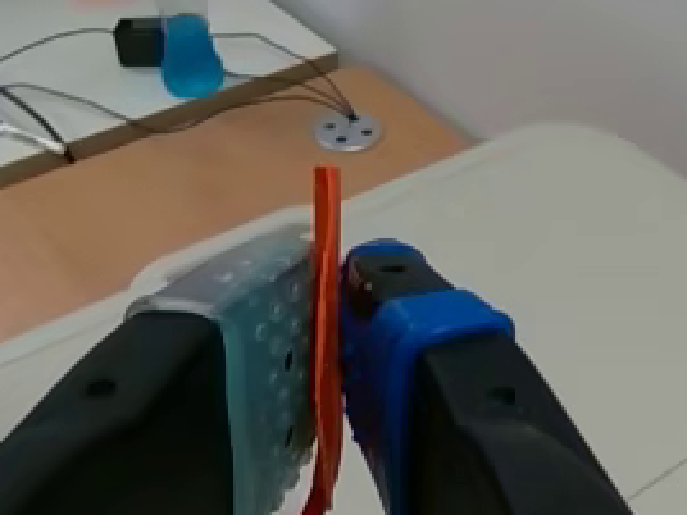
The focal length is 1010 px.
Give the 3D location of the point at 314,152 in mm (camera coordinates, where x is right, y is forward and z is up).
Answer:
(-30, 1081, 112)

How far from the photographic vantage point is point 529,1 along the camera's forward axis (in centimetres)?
91.0

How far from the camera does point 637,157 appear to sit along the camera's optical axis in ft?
2.18

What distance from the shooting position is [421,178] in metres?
0.66

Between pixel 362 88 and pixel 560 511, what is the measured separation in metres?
1.13

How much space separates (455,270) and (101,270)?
0.46 m

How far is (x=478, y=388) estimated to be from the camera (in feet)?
0.30

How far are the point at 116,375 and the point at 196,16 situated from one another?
3.540ft

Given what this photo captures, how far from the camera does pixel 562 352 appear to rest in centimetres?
53.7

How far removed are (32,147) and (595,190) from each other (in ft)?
2.20

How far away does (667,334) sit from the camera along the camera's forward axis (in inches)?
21.38

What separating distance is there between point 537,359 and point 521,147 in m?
0.20

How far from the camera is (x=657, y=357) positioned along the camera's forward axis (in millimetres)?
530

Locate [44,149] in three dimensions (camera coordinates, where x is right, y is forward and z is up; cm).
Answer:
(-31.3, 108.5, 11.4)

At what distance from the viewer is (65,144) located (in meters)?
1.09

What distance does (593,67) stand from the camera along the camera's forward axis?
0.87 metres

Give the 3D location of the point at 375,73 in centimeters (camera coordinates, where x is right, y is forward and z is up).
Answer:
(4.0, 119.9, 22.0)

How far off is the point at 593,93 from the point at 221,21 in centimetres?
57.3
